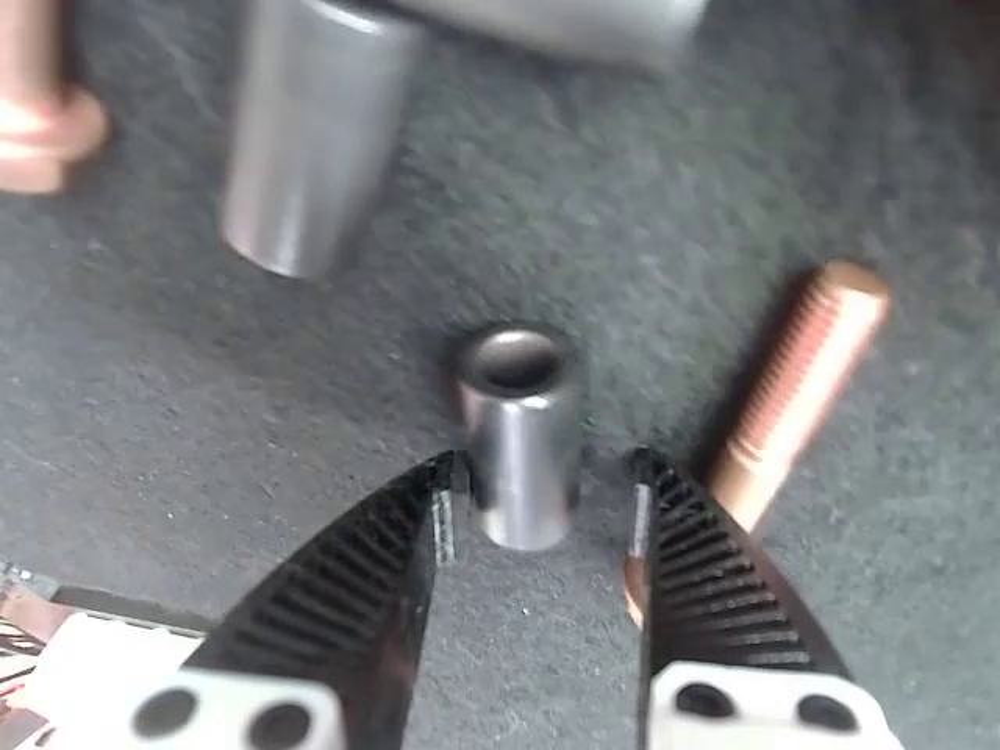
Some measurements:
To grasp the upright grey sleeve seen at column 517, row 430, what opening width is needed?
About 2.0 cm, judging by the image.
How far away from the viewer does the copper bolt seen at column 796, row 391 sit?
It's 10.8 cm away.
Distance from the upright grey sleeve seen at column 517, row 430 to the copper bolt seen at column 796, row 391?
My estimate is 4.3 cm.
